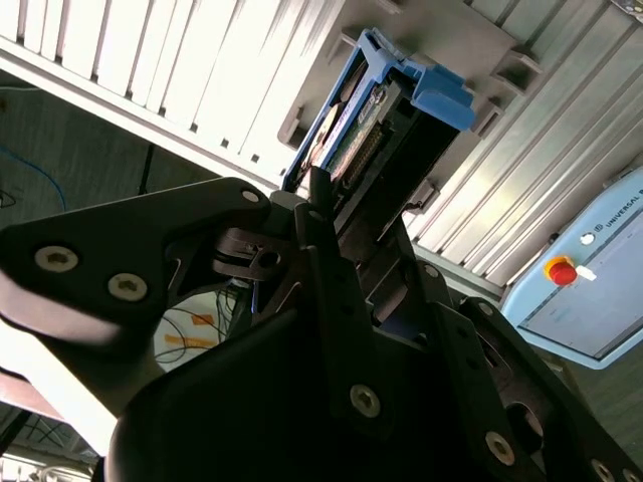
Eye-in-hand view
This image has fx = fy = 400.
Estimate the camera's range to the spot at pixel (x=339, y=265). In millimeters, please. Roughly 98 mm
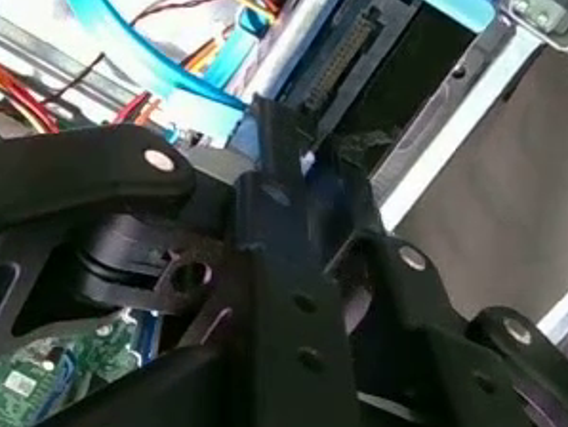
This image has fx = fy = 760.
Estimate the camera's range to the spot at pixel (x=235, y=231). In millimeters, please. Roughly 108 mm
